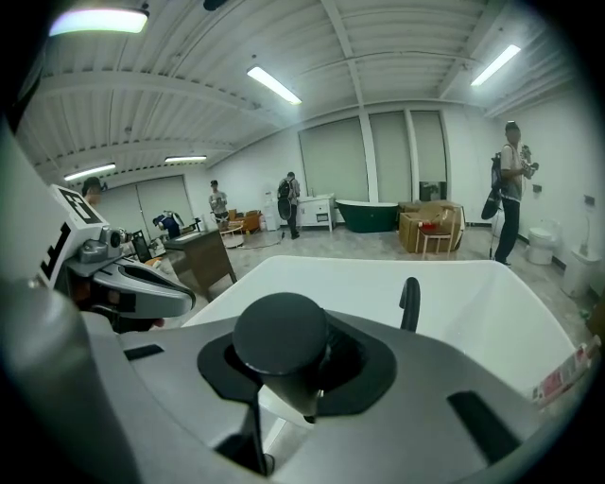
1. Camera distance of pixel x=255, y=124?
2.950m.
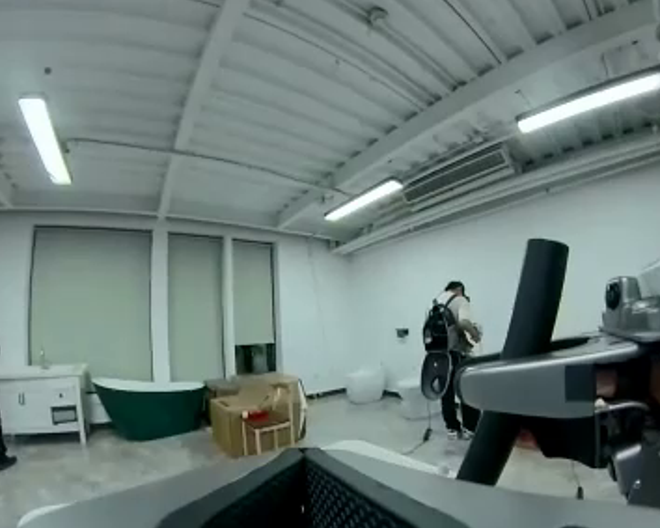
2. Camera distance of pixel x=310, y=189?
3.588m.
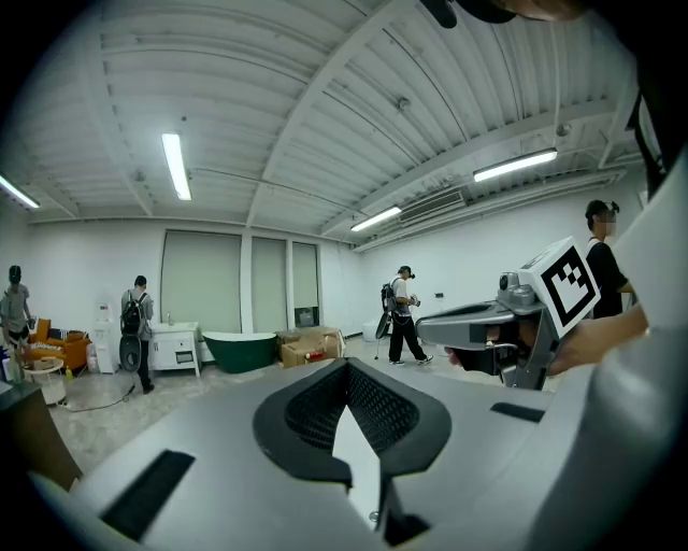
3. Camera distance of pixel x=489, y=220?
2.456m.
